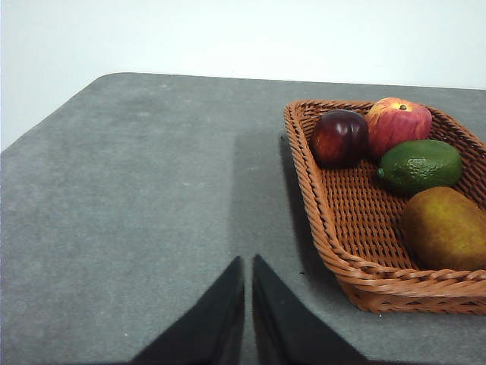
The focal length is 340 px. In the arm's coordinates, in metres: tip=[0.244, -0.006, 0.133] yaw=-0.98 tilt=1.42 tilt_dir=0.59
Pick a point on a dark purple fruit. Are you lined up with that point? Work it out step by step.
Dark purple fruit: pixel (338, 137)
Spot straight below the gripper: below the picture
Error right in the picture ≈ 0.093 m
Error up in the picture ≈ 0.247 m
Picture right, in the arm's axes = (cos(yaw), sin(yaw)) = (cos(-0.98), sin(-0.98)) = (0.557, -0.830)
Picture up, in the arm's axes = (-sin(yaw), cos(yaw)) = (0.830, 0.557)
Move = error right · picture right + error up · picture up = 0.093 · (0.557, -0.830) + 0.247 · (0.830, 0.557) = (0.257, 0.060) m
New position = tip + move = (0.244, -0.006) + (0.257, 0.060) = (0.501, 0.054) m
Distance to move = √(0.257² + 0.060²) = 0.264 m
Lined up (within 0.02 m)? 0.264 ≥ 0.02, so no
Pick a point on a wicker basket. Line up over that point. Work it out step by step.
Wicker basket: pixel (326, 220)
Spot straight below the gripper: below the picture
Error right in the picture ≈ 0.052 m
Error up in the picture ≈ 0.097 m
Picture right, in the arm's axes = (cos(yaw), sin(yaw)) = (cos(-0.98), sin(-0.98)) = (0.557, -0.830)
Picture up, in the arm's axes = (-sin(yaw), cos(yaw)) = (0.830, 0.557)
Move = error right · picture right + error up · picture up = 0.052 · (0.557, -0.830) + 0.097 · (0.830, 0.557) = (0.109, 0.011) m
New position = tip + move = (0.244, -0.006) + (0.109, 0.011) = (0.353, 0.005) m
Distance to move = √(0.109² + 0.011²) = 0.110 m
Already lined up (within 0.02 m)? 0.110 ≥ 0.02, so no
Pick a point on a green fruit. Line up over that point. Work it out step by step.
Green fruit: pixel (420, 164)
Spot straight below the gripper: below the picture
Error right in the picture ≈ 0.160 m
Error up in the picture ≈ 0.197 m
Picture right, in the arm's axes = (cos(yaw), sin(yaw)) = (cos(-0.98), sin(-0.98)) = (0.557, -0.830)
Picture up, in the arm's axes = (-sin(yaw), cos(yaw)) = (0.830, 0.557)
Move = error right · picture right + error up · picture up = 0.160 · (0.557, -0.830) + 0.197 · (0.830, 0.557) = (0.253, -0.023) m
New position = tip + move = (0.244, -0.006) + (0.253, -0.023) = (0.497, -0.029) m
Distance to move = √(0.253² + (-0.023)²) = 0.254 m
Already lined up (within 0.02 m)? 0.254 ≥ 0.02, so no
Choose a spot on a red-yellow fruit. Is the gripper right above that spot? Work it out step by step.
Red-yellow fruit: pixel (399, 124)
Spot straight below the gripper: below the picture
Error right in the picture ≈ 0.155 m
Error up in the picture ≈ 0.251 m
Picture right, in the arm's axes = (cos(yaw), sin(yaw)) = (cos(-0.98), sin(-0.98)) = (0.557, -0.830)
Picture up, in the arm's axes = (-sin(yaw), cos(yaw)) = (0.830, 0.557)
Move = error right · picture right + error up · picture up = 0.155 · (0.557, -0.830) + 0.251 · (0.830, 0.557) = (0.295, 0.011) m
New position = tip + move = (0.244, -0.006) + (0.295, 0.011) = (0.539, 0.005) m
Distance to move = √(0.295² + 0.011²) = 0.295 m
Lined up (within 0.02 m)? 0.295 ≥ 0.02, so no
